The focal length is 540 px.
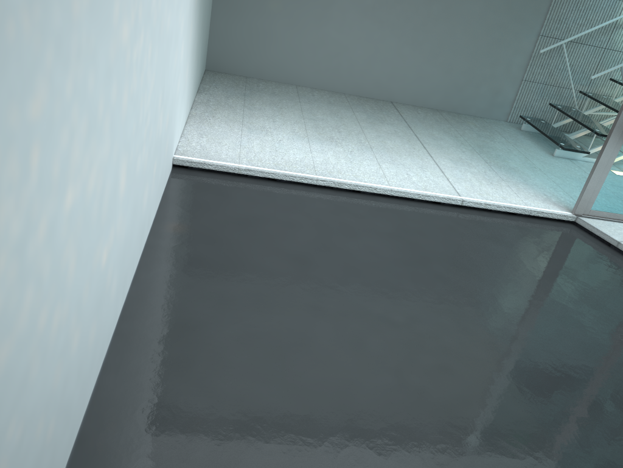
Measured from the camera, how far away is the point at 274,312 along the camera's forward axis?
203cm

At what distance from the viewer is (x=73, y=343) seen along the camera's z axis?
1249 millimetres

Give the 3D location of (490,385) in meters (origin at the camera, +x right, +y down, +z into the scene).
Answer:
(0.63, 0.60, 1.90)

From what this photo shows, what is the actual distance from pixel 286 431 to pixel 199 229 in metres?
1.14

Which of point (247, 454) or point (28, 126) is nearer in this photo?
point (28, 126)

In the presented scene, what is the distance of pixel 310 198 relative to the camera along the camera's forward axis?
2958mm

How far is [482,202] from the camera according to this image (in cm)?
323

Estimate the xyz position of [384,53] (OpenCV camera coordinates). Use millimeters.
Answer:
(640, -1423, 4746)

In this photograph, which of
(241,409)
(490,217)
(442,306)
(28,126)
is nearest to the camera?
(28,126)

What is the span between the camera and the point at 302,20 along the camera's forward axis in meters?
4.56

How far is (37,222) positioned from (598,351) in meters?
2.17

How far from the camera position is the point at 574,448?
5.64ft

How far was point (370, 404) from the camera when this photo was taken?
1.71m

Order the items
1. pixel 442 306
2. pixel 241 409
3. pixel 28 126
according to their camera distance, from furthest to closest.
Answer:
pixel 442 306 > pixel 241 409 > pixel 28 126

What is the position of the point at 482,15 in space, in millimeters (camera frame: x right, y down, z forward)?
(1476, -1725, 4665)

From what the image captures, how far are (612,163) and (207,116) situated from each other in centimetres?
255

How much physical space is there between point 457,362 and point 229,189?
148cm

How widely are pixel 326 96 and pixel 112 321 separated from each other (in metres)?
3.34

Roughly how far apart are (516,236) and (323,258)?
1.27 meters

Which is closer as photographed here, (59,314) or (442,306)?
(59,314)

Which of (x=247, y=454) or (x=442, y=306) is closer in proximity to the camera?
(x=247, y=454)

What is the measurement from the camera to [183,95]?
10.1 ft

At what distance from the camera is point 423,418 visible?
1.70 metres
